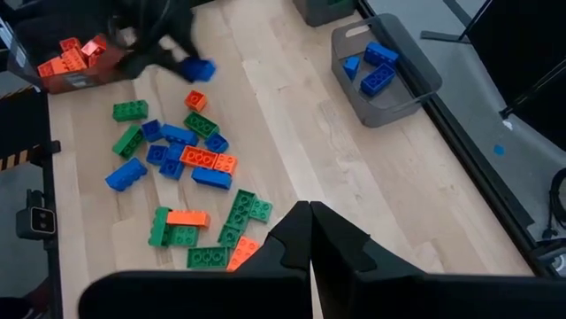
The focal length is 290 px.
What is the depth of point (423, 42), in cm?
166.8
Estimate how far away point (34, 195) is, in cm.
50.4
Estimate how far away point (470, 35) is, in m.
1.603
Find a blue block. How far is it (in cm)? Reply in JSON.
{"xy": [120, 180], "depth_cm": 50.2}
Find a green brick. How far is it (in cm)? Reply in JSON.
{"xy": [197, 122], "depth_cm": 55.3}
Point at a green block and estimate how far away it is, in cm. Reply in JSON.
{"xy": [130, 141], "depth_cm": 53.4}
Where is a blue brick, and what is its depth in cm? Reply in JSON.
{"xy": [376, 81], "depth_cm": 56.2}
